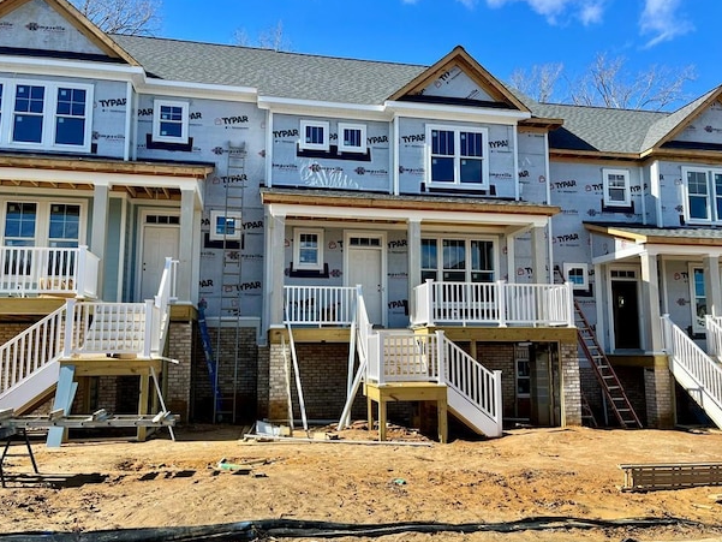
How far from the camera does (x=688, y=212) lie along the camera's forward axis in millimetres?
17128

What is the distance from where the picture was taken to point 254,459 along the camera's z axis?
8.18 meters

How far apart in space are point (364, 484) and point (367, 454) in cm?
212

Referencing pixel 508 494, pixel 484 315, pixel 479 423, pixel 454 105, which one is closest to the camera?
pixel 508 494

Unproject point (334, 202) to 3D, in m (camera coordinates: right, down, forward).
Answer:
(-0.62, -1.60, 13.37)

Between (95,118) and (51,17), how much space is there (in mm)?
2635

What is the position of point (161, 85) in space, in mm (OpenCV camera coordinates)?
(-5187, -4813, 14960)

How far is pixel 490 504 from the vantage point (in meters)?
6.11

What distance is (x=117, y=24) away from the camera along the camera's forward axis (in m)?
28.4

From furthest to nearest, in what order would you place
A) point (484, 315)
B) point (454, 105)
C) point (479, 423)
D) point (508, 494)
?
point (454, 105)
point (484, 315)
point (479, 423)
point (508, 494)

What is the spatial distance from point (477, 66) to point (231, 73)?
6.93 m

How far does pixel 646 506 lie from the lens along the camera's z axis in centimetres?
623

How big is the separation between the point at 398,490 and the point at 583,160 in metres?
13.7

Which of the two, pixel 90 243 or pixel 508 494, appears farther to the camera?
pixel 90 243

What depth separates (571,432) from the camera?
11.6 meters

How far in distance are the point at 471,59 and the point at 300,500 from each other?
13.4 m

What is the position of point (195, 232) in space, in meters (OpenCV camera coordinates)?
(-4.13, -0.96, 14.31)

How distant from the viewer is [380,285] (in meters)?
15.5

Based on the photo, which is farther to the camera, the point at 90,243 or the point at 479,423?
the point at 90,243

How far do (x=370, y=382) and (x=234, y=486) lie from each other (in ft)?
16.7

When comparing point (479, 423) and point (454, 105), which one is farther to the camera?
point (454, 105)

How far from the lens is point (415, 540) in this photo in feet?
16.1

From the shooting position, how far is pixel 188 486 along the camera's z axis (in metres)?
6.47
